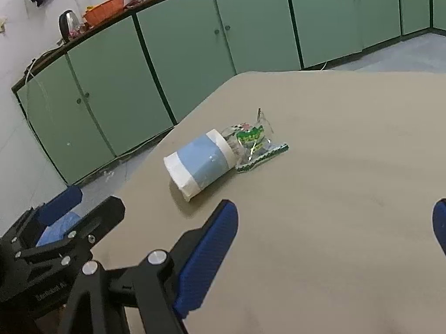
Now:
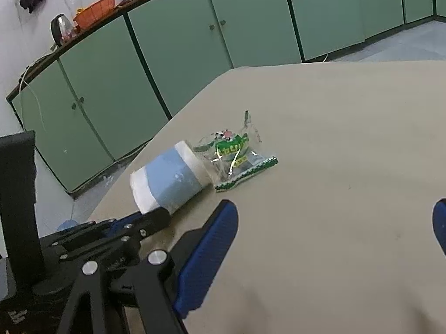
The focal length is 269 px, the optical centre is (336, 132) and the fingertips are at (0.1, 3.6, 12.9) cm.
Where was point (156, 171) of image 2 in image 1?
[189, 154]
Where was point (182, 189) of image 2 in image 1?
[215, 168]
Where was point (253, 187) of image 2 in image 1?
[262, 177]
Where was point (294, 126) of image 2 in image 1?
[300, 122]
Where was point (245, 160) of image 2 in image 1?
[261, 147]
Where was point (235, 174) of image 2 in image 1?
[254, 158]
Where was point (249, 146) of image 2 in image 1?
[264, 135]
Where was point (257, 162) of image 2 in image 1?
[272, 148]
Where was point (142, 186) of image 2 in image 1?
[176, 166]
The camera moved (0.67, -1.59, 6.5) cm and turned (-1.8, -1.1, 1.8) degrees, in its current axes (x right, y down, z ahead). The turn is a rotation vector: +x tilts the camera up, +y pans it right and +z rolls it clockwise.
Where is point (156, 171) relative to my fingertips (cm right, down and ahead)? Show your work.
In image 1: (189, 154)
Lens distortion: too large to triangulate
Estimated depth ≈ 21.0 cm
Right of the camera ≈ -17.0 cm
Down from the camera ≈ 3.7 cm
From the fingertips = (right, down, depth) - fingertips = (-17.0, 3.7, 21.0) - (0.1, 3.6, 12.9) = (-17.1, 0.1, 8.1) cm
Between the fingers? no
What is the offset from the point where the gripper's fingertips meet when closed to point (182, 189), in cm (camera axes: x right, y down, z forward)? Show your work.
In image 1: (215, 168)
Lens distortion: too large to triangulate
Estimated depth ≈ 20.4 cm
Right of the camera ≈ -13.5 cm
Down from the camera ≈ 5.0 cm
From the fingertips = (right, down, depth) - fingertips = (-13.5, 5.0, 20.4) - (0.1, 3.6, 12.9) = (-13.6, 1.4, 7.5) cm
Between the fingers? no
